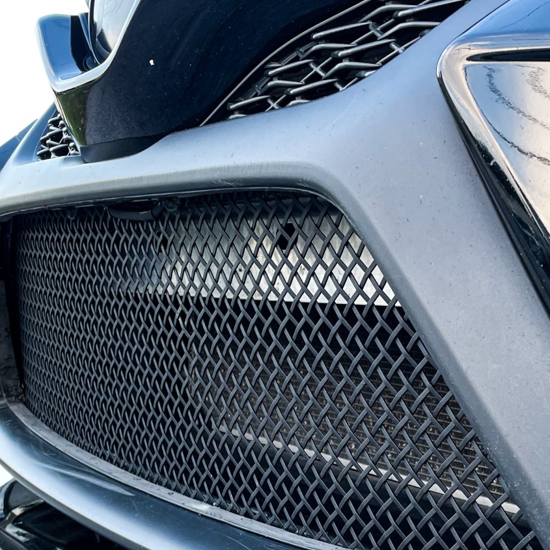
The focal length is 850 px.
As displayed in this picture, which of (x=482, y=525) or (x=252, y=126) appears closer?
(x=482, y=525)

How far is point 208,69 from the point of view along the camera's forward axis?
4.29 feet

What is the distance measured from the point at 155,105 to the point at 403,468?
67 cm

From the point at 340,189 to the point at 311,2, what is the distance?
344 mm

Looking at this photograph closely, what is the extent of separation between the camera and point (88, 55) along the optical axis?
1.70 meters

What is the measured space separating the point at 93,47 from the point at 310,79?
1.69 feet

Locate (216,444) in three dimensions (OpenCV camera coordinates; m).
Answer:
(-0.10, 0.28, 1.39)

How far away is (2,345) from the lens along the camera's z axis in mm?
2123

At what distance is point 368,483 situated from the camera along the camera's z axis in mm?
1113

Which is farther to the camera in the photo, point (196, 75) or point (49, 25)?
point (49, 25)

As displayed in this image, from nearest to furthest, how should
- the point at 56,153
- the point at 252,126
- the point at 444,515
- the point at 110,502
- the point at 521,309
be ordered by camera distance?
the point at 521,309, the point at 444,515, the point at 252,126, the point at 110,502, the point at 56,153

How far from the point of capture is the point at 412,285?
3.05ft

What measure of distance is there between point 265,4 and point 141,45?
0.67ft

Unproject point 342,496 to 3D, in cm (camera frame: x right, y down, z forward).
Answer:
(9, 31, 115)

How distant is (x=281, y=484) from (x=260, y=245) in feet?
1.17

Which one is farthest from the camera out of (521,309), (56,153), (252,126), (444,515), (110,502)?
(56,153)

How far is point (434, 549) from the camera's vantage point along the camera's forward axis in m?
1.05

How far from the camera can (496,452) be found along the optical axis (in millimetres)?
860

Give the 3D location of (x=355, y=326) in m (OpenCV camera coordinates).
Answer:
(0.11, 0.07, 1.11)

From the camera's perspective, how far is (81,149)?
5.08ft

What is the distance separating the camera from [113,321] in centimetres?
163

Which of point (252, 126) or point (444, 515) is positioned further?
point (252, 126)

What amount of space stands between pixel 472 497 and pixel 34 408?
1359mm
